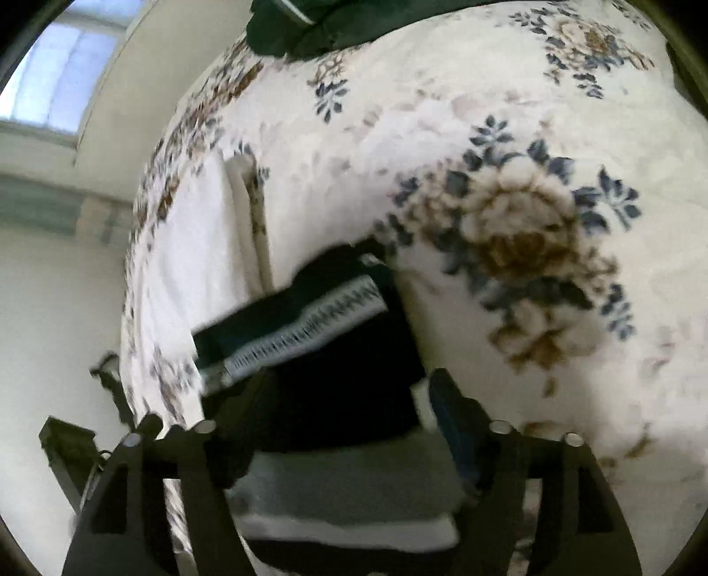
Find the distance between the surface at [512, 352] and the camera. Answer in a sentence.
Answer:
Looking through the camera, the surface at [512, 352] is about 4.0 inches away.
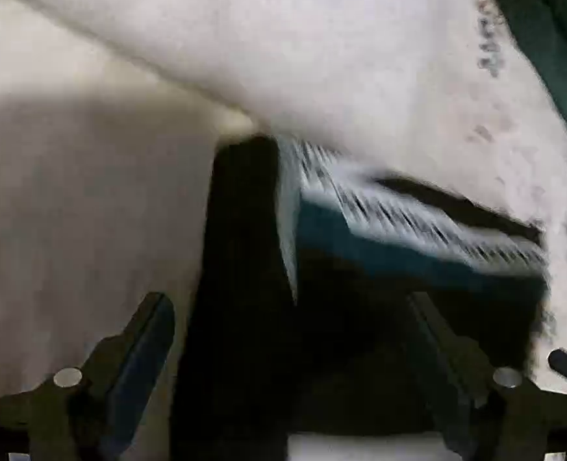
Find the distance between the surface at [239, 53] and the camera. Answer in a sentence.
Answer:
Looking through the camera, the surface at [239, 53] is about 5.5 inches away.
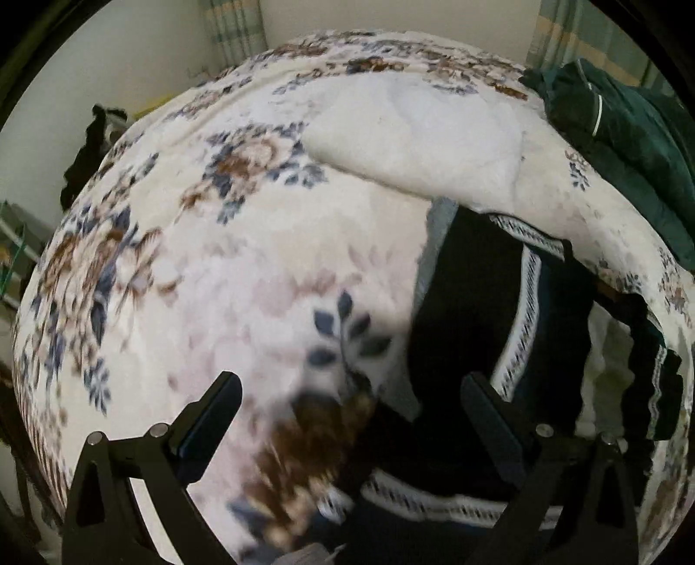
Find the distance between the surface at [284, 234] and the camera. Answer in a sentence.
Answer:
Looking through the camera, the surface at [284, 234] is about 9.3 inches away.
